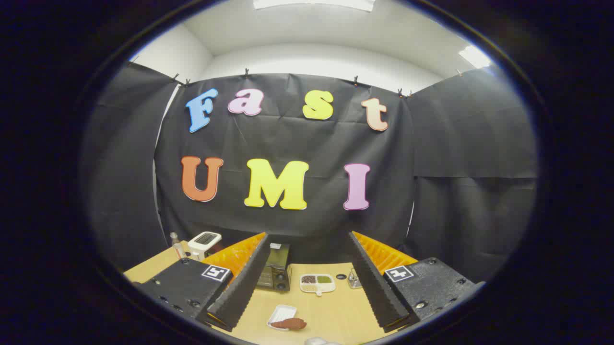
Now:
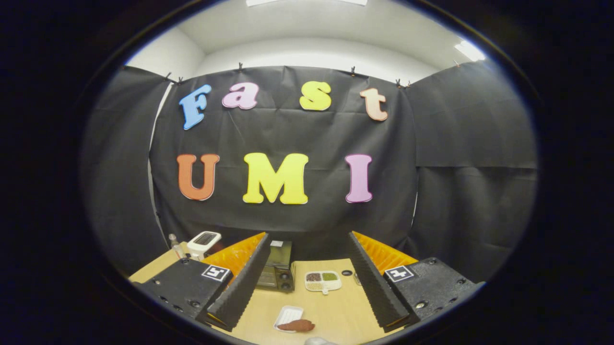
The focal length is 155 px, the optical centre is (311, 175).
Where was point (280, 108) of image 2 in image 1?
[283, 115]
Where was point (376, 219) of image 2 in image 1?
[373, 226]
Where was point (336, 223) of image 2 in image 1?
[333, 229]
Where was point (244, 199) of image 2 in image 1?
[246, 203]
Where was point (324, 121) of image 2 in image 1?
[326, 130]
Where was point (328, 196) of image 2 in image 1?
[326, 202]
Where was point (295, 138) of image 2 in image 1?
[297, 145]
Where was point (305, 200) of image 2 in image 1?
[304, 206]
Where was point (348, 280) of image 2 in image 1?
[342, 283]
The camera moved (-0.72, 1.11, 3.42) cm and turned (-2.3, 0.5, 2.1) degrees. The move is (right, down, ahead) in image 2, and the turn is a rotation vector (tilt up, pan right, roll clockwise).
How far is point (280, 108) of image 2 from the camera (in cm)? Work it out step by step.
In image 1: (283, 115)
Lens distortion: too large to triangulate
Depth by eye ~ 78.5 cm
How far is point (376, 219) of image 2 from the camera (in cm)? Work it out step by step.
In image 1: (373, 226)
Lens distortion: too large to triangulate
Depth by eye ~ 79.7 cm
